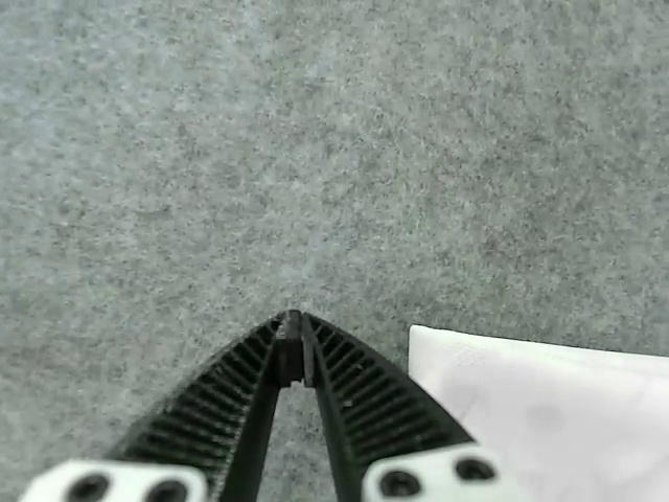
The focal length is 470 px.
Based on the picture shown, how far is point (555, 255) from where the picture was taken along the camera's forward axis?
0.549 feet

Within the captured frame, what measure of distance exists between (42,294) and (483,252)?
145 millimetres

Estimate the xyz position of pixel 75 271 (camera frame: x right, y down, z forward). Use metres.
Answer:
(-0.079, 0.008, 0.151)

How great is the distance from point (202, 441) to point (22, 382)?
9.6cm

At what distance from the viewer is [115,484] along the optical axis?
2.79 inches

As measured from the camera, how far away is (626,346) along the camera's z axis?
0.166 metres

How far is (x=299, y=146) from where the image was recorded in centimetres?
16.3

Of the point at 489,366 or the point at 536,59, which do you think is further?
the point at 536,59

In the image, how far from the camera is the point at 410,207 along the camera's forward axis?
164mm

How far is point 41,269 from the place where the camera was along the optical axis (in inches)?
5.92

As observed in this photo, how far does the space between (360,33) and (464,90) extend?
42mm

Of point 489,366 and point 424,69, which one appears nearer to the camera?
point 489,366

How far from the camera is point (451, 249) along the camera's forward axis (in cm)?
16.4

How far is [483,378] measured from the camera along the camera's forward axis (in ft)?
0.487

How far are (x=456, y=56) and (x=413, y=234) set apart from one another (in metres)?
0.067

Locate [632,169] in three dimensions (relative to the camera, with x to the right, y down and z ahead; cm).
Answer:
(11.2, -2.8, 17.4)

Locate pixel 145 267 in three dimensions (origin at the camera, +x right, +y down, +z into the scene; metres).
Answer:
(-0.057, 0.007, 0.153)

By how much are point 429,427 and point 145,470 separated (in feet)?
0.156

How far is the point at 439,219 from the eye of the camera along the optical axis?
0.164 meters

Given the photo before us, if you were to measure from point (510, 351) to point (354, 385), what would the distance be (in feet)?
0.255
